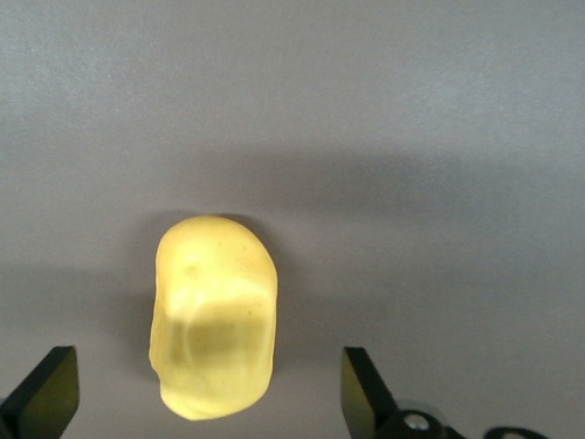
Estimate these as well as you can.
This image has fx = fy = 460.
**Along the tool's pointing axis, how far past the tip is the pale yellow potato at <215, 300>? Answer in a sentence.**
Along the gripper's pointing direction, the pale yellow potato at <215, 300> lies ahead of the fingertips by 0.014 m.

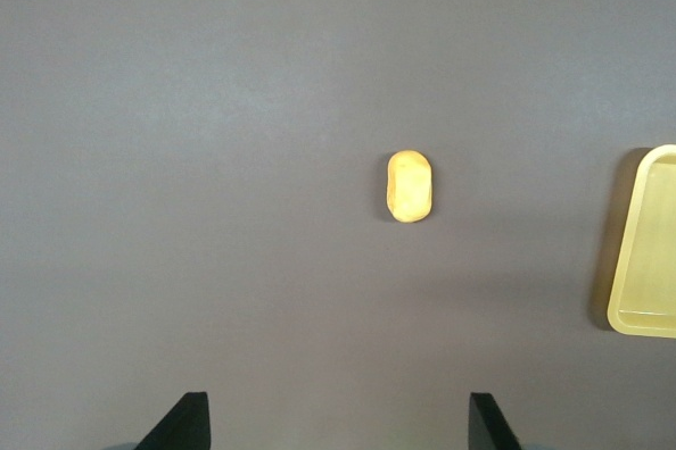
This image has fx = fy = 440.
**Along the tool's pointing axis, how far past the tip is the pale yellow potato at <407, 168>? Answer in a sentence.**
Along the gripper's pointing direction, the pale yellow potato at <407, 168> lies ahead of the fingertips by 0.407 m.

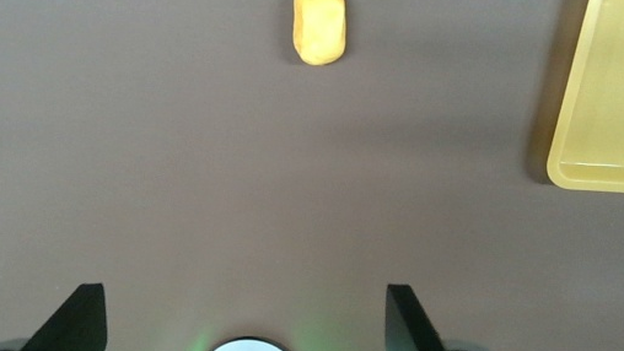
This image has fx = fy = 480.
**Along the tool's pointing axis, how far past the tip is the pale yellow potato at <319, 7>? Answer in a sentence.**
Along the gripper's pointing direction, the pale yellow potato at <319, 7> lies ahead of the fingertips by 0.364 m.

